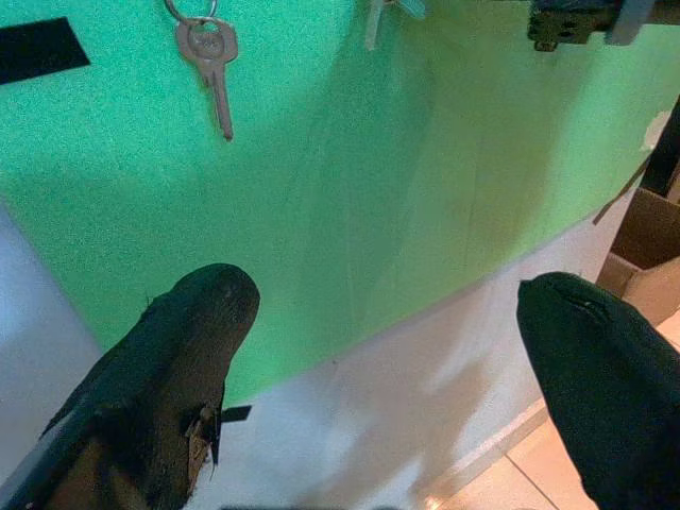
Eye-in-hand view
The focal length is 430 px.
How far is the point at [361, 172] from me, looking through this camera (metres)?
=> 0.273 m
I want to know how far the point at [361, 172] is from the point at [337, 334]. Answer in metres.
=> 0.140 m
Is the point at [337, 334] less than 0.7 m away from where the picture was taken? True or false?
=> True
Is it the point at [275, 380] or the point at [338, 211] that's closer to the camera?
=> The point at [338, 211]
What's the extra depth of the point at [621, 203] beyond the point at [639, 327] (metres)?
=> 0.475 m
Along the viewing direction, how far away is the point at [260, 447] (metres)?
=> 0.384 m
